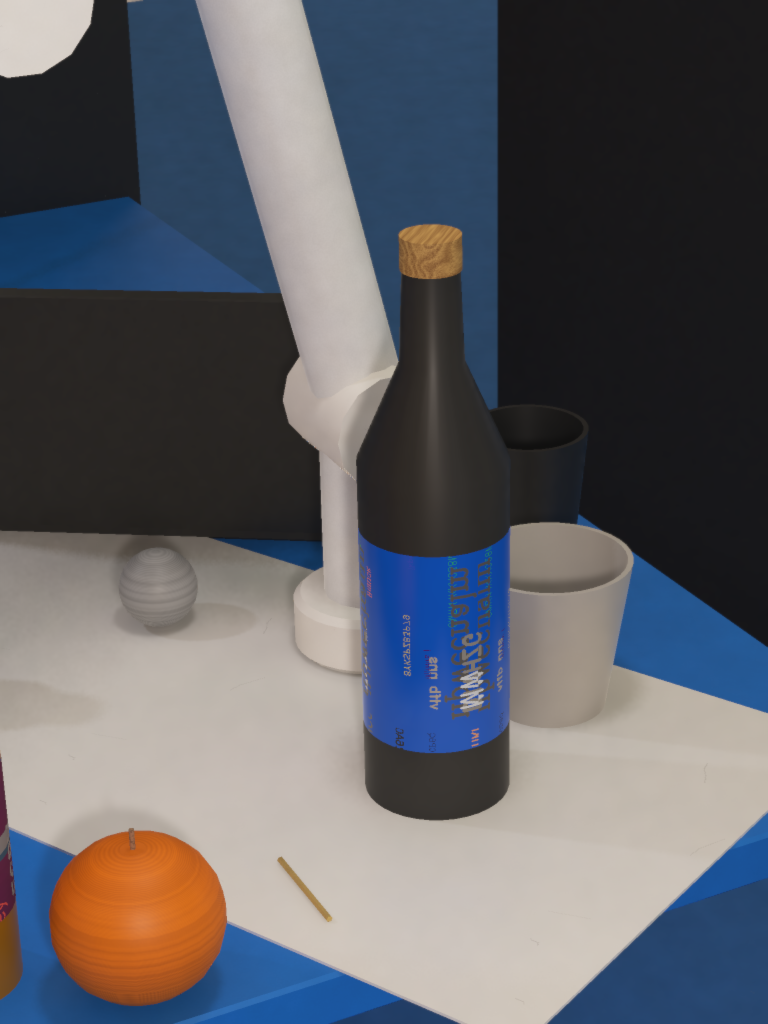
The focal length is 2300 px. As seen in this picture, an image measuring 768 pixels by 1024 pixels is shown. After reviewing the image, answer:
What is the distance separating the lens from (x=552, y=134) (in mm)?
2806

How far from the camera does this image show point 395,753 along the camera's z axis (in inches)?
45.89

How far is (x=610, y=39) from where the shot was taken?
2.643 meters

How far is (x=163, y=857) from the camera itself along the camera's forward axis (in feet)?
3.356

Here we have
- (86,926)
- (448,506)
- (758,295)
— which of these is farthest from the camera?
(758,295)

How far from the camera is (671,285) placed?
263.7 cm

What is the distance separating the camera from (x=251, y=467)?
1.433 meters

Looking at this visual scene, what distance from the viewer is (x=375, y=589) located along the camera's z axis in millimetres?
1135

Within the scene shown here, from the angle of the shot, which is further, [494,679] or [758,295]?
[758,295]

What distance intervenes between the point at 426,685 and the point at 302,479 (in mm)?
322

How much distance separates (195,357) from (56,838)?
33.1 cm

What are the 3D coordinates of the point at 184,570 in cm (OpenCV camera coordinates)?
(-11.8, 3.5, 135.6)

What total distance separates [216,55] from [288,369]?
0.822 ft

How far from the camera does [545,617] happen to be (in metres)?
1.215

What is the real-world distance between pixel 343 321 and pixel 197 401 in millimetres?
189

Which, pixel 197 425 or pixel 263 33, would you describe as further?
pixel 197 425

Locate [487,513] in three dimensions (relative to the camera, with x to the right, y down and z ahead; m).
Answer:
(0.050, 0.001, 1.112)
